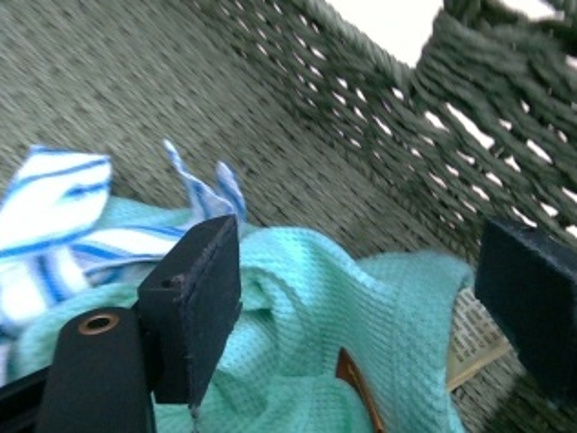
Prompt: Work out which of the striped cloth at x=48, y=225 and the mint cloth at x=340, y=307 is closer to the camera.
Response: the mint cloth

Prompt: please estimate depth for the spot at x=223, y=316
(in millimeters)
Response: About 87 mm.

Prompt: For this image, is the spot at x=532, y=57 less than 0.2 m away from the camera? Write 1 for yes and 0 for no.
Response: 1

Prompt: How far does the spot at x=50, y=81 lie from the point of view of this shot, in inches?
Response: About 7.7 in from the camera.

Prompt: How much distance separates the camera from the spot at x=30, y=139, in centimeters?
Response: Approximately 18.5 cm.

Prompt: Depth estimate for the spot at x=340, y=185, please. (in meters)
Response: Depth: 0.179 m.

